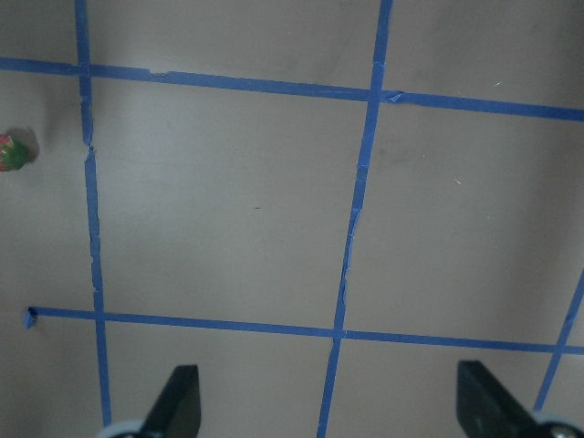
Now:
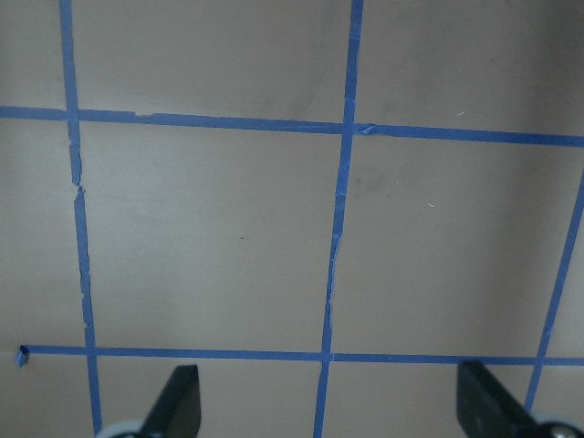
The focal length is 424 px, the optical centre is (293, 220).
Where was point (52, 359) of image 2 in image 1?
[60, 323]
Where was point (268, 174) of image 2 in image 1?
[287, 142]
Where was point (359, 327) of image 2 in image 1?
[373, 305]
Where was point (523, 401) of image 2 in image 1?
[538, 389]
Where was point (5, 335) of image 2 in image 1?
[14, 296]
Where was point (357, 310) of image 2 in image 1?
[372, 288]
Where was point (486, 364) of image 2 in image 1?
[503, 349]
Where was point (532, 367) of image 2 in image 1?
[551, 355]
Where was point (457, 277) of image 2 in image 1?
[480, 259]
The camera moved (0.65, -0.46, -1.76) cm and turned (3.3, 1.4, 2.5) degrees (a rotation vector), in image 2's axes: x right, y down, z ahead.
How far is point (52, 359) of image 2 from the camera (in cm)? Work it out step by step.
Match in image 1: (60, 323)
Lens distortion: small
With the camera's turn undone = (60, 323) rotated by (-3.3, -1.4, -2.5) degrees = (48, 362)
Disparity in x = 48 - 52 = -4 px, too small to triangulate
Depth by eye: about 43.5 cm
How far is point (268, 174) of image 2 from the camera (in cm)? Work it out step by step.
Match in image 1: (287, 142)
Lens distortion: small
With the camera's turn undone = (287, 142) rotated by (-3.3, -1.4, -2.5) degrees = (274, 168)
Disparity in x = 274 - 268 = 6 px, too small to triangulate
Depth by eye: about 39.0 cm
